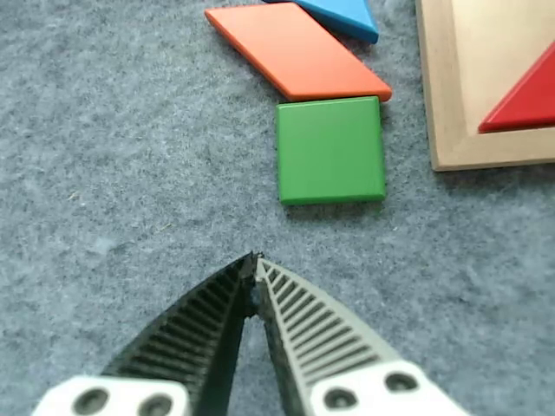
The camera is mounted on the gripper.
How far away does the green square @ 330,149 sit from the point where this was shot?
about 13.0 cm

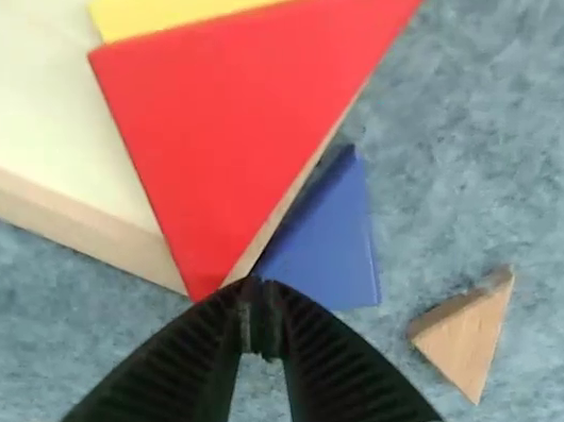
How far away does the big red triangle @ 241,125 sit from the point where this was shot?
about 10.6 cm

